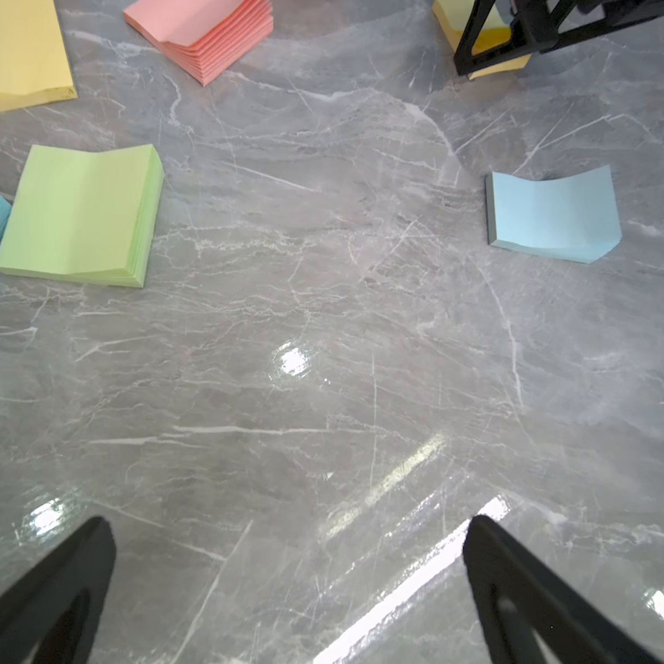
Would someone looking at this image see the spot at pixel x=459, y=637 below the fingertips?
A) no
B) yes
B) yes
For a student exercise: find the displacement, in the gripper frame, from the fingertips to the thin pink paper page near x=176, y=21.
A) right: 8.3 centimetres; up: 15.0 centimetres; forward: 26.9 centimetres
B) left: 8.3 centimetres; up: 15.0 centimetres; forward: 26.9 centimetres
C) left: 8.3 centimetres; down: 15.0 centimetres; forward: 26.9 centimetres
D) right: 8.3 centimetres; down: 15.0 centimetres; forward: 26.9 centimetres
B) left: 8.3 centimetres; up: 15.0 centimetres; forward: 26.9 centimetres
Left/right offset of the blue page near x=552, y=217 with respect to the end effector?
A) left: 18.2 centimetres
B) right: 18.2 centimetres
B) right: 18.2 centimetres
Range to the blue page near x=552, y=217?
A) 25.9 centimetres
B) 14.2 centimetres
A) 25.9 centimetres
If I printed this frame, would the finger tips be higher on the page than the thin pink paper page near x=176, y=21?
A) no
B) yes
A) no
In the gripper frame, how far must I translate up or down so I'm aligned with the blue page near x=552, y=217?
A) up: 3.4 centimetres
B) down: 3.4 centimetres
A) up: 3.4 centimetres
